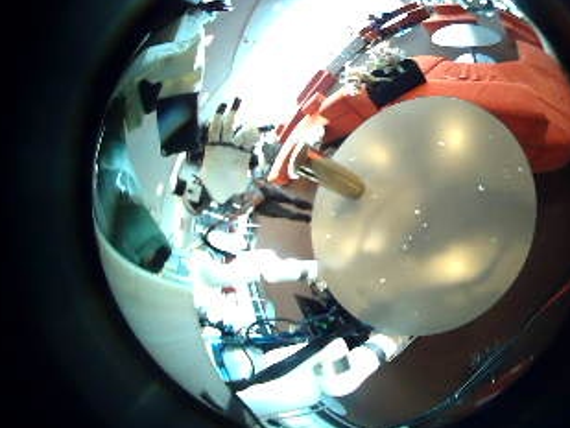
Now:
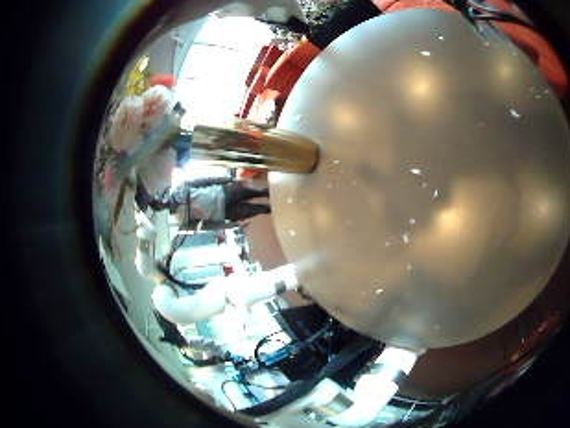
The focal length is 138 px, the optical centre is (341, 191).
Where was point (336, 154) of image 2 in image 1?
[376, 190]
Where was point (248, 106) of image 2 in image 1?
[294, 121]
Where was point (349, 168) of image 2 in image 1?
[383, 202]
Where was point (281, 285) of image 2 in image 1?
[305, 273]
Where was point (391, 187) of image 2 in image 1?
[404, 219]
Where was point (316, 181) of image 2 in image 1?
[358, 206]
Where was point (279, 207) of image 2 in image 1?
[321, 216]
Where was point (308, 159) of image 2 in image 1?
[356, 189]
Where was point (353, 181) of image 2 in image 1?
[383, 211]
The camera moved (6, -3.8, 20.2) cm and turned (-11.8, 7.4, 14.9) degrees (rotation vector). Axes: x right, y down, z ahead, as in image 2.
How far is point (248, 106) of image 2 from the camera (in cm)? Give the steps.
Same point in image 1: (294, 121)
Lens distortion: too large to triangulate
Depth by eye ≈ 290.6 cm
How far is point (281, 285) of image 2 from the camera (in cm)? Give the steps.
Same point in image 1: (305, 273)
Lens distortion: too large to triangulate
Depth by eye ≈ 40.4 cm
